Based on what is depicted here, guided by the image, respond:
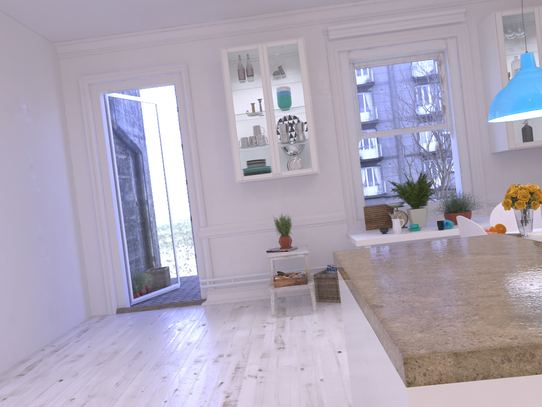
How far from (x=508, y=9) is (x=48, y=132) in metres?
4.80

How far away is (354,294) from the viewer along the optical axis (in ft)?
4.08

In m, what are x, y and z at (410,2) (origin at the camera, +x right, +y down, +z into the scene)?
(1.43, -2.06, 4.83)

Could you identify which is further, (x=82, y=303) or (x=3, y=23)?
(x=82, y=303)

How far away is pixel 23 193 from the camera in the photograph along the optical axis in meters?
4.07

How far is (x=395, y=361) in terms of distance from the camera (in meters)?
0.76

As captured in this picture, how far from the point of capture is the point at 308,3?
470cm

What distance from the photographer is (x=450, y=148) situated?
8.15 metres

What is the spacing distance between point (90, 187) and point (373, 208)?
118 inches

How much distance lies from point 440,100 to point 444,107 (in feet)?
0.28

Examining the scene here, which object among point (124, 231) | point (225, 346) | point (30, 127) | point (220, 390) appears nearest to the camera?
point (220, 390)

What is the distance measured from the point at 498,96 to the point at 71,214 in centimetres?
410

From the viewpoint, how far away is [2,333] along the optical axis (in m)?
3.57

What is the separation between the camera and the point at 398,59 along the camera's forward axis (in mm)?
4995

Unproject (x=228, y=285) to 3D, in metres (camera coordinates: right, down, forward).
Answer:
(-0.45, 0.88, 5.01)

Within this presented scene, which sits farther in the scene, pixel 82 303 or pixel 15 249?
pixel 82 303

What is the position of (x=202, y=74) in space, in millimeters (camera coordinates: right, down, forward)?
(-724, -1355, 4955)

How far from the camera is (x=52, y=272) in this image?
14.4 feet

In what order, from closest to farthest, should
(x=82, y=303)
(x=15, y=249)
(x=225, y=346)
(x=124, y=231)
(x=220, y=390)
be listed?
(x=220, y=390) < (x=225, y=346) < (x=15, y=249) < (x=82, y=303) < (x=124, y=231)

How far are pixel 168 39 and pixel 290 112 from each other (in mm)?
1589

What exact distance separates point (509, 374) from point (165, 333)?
3.72m

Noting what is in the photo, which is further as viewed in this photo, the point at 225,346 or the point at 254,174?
the point at 254,174

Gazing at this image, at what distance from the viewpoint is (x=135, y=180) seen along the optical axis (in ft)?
18.2
